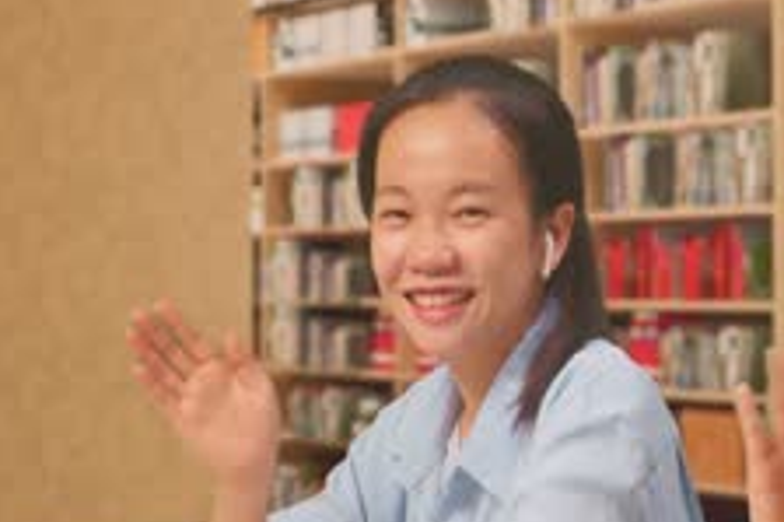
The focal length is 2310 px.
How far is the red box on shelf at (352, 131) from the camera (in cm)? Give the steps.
Opposite edges: (355, 101), (337, 153)
Actual size ≈ 23.4 cm
Size in pixels = √((355 - 337)² + (153 - 101)²) = 55 px
Distance from the camera = focal length × actual size / size in pixels = 2310 × 23.4 / 55 = 982.8 cm
